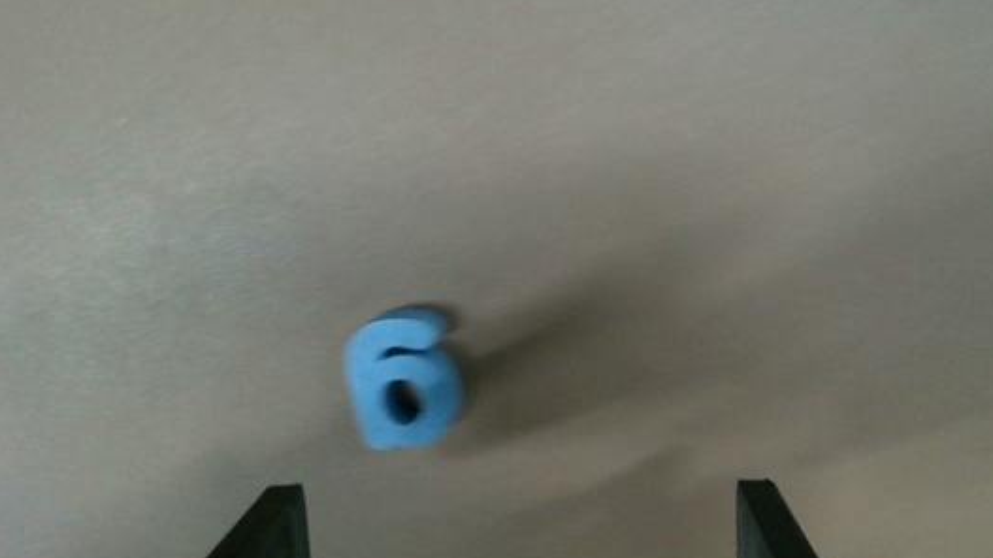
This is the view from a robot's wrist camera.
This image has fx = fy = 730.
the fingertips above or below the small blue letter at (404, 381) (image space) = below
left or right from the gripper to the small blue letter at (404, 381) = left
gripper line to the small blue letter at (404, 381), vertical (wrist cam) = 2.0 cm up
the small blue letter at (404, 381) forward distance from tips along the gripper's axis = 1.8 cm
